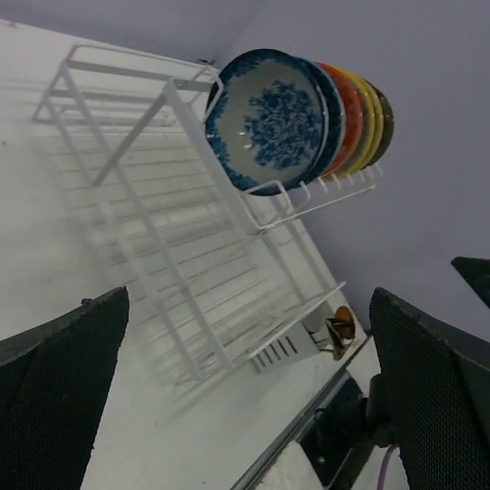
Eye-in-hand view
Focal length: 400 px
The breadth of the blue bowl at (264,125) is about 4.3 inches.
The distance from the camera to the blue bowl at (264,125) comes out to 14.6 inches.
